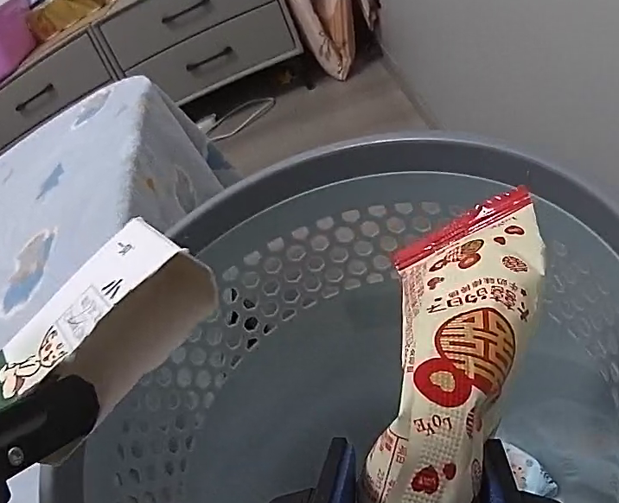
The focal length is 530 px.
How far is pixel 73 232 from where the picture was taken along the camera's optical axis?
38.3 cm

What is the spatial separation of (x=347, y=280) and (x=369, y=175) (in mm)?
70

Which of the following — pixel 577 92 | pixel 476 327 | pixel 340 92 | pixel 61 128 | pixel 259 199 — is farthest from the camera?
pixel 340 92

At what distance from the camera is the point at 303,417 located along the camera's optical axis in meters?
0.34

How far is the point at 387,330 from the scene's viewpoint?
0.33 meters

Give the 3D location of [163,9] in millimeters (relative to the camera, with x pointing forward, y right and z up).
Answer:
(1240, -396, 624)

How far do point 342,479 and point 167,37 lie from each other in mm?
1390

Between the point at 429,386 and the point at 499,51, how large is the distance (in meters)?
0.57

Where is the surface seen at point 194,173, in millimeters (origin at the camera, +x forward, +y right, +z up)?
(583, -129, 88)

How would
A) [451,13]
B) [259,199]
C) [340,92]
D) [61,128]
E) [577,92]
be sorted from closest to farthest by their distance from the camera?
[259,199] → [577,92] → [61,128] → [451,13] → [340,92]

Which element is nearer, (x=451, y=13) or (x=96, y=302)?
(x=96, y=302)

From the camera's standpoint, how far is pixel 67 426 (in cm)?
13.8

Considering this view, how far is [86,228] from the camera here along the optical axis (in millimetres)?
378

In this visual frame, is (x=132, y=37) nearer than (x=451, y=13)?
No

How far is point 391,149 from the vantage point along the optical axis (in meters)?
0.26

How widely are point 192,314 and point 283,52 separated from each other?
4.361 feet

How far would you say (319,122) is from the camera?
1328 millimetres

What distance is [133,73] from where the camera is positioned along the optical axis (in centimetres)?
132.6

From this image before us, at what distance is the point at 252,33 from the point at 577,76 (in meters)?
1.08

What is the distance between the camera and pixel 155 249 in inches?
6.49

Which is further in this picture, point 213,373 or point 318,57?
point 318,57

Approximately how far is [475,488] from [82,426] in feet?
0.37

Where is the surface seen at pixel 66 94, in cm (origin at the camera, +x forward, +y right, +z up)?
(131.2, -68.1, 44.0)
